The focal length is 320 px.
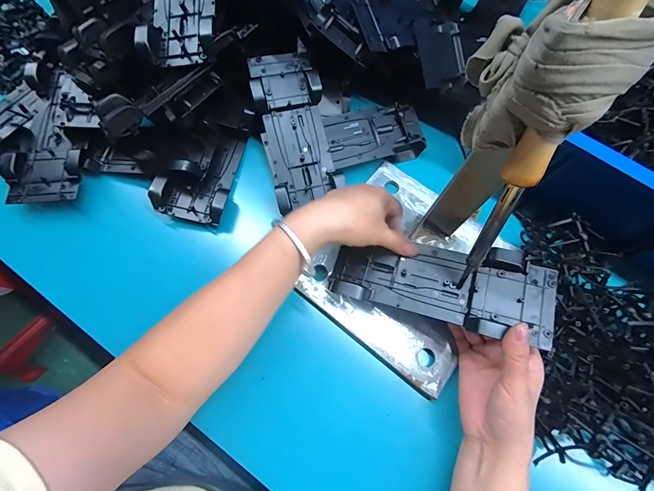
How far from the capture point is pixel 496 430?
24.6cm

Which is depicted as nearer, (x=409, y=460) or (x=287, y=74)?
(x=409, y=460)

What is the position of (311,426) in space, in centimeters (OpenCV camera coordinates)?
(-1.7, 19.5, 34.2)

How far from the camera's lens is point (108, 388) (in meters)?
0.23

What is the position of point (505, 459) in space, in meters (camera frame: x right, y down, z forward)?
(0.138, 0.165, 0.245)

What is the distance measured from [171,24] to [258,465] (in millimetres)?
465

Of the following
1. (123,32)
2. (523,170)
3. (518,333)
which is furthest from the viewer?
(123,32)

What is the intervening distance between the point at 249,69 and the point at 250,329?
290 millimetres

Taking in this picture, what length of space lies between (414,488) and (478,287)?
0.20 metres

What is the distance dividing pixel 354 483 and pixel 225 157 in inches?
15.07

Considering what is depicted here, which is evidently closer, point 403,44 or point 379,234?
point 379,234

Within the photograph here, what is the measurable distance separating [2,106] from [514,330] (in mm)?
611

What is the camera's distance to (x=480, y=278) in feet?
0.94

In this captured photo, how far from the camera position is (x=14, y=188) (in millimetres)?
345

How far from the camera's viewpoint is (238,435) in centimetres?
32.5

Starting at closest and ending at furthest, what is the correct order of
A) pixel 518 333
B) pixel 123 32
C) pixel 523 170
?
1. pixel 523 170
2. pixel 518 333
3. pixel 123 32

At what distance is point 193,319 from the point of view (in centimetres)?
25.8

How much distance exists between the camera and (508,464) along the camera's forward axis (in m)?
0.24

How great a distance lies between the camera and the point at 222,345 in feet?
0.84

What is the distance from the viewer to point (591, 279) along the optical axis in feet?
1.06

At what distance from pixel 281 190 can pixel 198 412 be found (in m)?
0.24

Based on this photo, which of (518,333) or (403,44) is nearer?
(518,333)

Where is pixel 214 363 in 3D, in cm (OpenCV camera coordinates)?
(-9.1, 9.4, 25.5)
